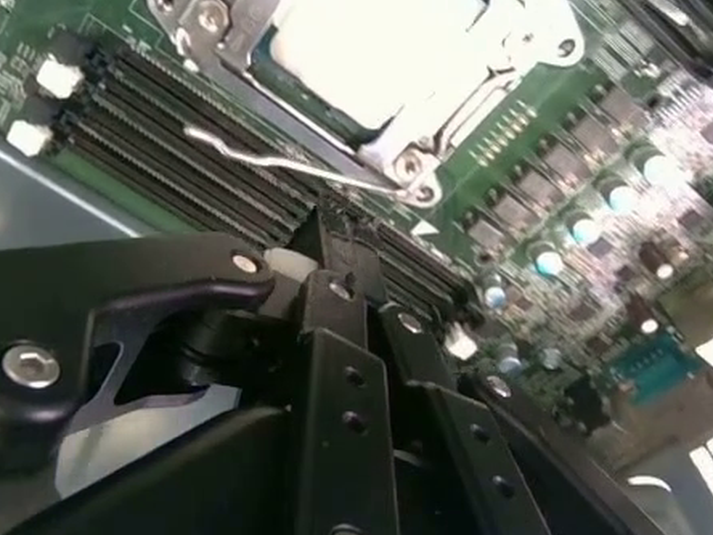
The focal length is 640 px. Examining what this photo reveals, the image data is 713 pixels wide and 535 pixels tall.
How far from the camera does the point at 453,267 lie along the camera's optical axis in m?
0.219

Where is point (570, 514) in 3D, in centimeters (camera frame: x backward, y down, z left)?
(-10.0, 3.8, -3.3)

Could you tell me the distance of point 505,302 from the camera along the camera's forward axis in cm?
22.4

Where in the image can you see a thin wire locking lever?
(262, 159)

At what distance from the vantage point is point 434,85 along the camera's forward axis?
0.178 metres

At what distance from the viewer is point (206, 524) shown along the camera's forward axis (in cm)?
6.5

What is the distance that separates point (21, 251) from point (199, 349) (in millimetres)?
34

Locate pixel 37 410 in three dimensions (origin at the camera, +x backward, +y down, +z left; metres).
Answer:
(-0.063, 0.015, 0.033)

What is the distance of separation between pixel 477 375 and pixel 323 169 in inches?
3.78

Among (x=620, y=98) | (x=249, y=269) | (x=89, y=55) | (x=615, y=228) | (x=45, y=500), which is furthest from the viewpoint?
(x=615, y=228)

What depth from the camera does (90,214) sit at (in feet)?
0.626

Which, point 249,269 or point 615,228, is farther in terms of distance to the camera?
point 615,228

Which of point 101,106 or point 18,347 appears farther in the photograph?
point 101,106

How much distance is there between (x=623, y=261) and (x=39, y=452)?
198 mm

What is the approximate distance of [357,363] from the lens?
9.6cm

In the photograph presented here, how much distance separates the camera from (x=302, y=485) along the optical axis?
0.223 feet

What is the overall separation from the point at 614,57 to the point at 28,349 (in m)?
0.170

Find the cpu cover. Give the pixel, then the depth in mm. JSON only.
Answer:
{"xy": [211, 12], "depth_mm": 164}

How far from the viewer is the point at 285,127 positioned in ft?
0.613
